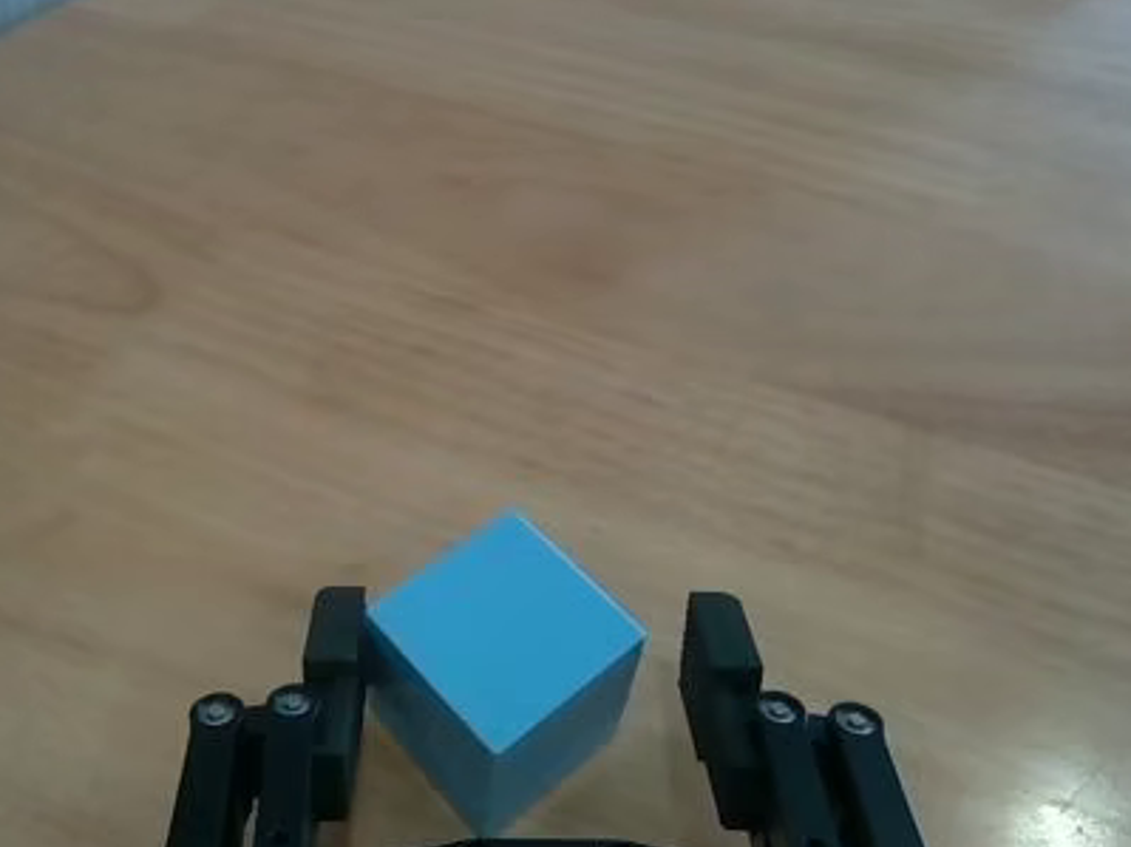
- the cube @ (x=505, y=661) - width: 0.040 meters
